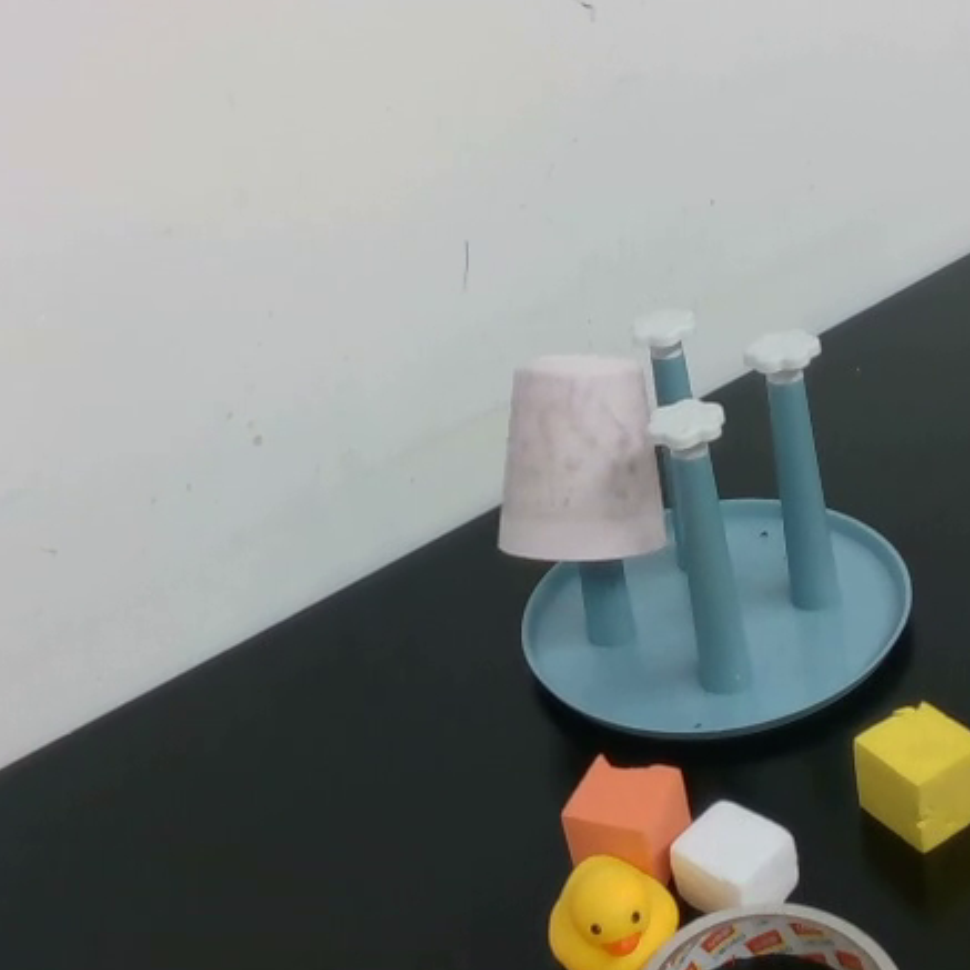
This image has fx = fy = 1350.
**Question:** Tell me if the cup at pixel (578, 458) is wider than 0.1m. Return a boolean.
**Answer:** false

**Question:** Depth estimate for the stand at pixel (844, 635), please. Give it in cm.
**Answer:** Roughly 64.1cm.

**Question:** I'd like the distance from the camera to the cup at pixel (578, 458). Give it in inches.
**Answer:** Somewhere near 23.1in.

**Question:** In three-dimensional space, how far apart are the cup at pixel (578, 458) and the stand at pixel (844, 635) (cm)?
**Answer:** ~15.9cm

